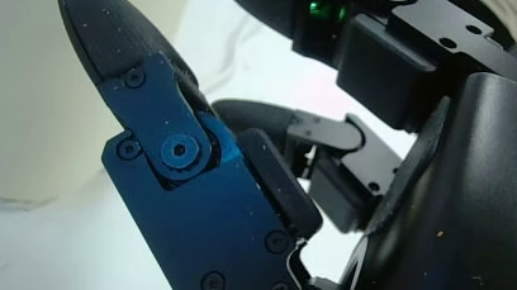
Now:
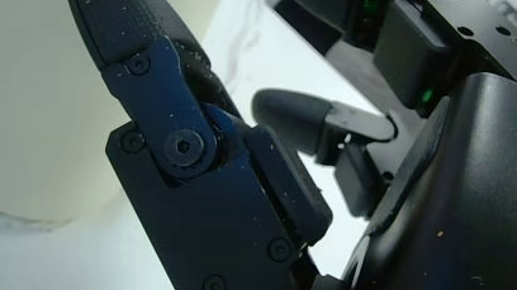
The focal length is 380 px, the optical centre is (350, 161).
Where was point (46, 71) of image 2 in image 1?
[6, 50]
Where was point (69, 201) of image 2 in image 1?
[43, 182]
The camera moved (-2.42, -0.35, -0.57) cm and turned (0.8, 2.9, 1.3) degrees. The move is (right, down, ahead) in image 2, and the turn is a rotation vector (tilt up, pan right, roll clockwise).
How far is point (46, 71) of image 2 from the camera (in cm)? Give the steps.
Match in image 1: (6, 50)
Lens distortion: too large to triangulate
Depth ≈ 14.0 cm
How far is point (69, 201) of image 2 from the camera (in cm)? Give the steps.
Match in image 1: (43, 182)
Lens distortion: small
With the camera's turn undone = (43, 182) rotated by (-0.8, -2.9, -1.3) degrees = (10, 196)
Disparity in x = 10 − 69 = -59 px
Pixels from centre = 10 − 350 = -340 px
Depth = (focal length × move right − pixels from centre × move ahead) / disparity = (380 × (-2.42) − (-340) × (-0.57)) / (-59) = (-919.6 − 193.8) / (-59) = -1113.4 / (-59) = 18.9 cm
